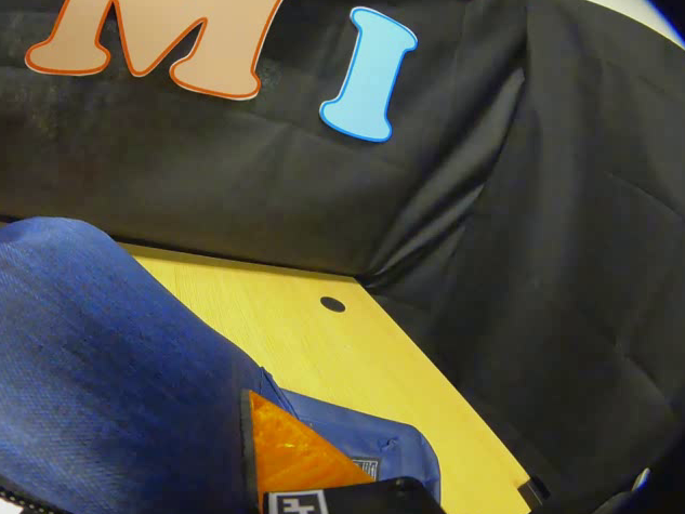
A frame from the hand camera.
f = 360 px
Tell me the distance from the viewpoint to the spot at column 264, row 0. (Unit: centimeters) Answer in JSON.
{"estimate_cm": 39.2}
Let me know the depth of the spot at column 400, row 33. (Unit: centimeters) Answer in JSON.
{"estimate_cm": 55.8}
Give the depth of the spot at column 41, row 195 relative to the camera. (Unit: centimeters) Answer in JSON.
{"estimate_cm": 39.1}
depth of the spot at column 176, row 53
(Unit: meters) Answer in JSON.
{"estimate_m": 0.380}
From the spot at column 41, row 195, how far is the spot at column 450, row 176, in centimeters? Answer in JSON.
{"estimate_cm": 86.4}
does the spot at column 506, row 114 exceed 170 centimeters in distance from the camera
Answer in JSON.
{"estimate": false}
